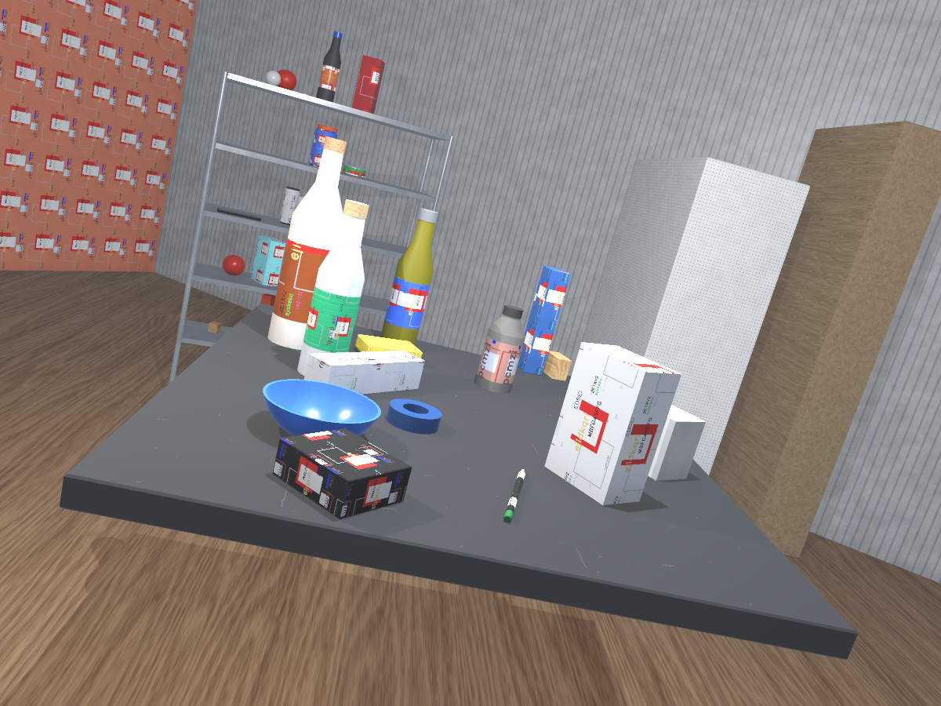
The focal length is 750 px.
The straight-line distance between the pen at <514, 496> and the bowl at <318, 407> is 24.3 cm.
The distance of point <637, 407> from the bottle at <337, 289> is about 40.3 cm.
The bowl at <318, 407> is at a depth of 82.9 cm.
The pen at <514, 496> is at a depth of 74.3 cm.
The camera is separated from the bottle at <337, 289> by 94.3 cm.
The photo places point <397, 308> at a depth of 121.5 cm.
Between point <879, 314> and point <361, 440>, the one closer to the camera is point <361, 440>.
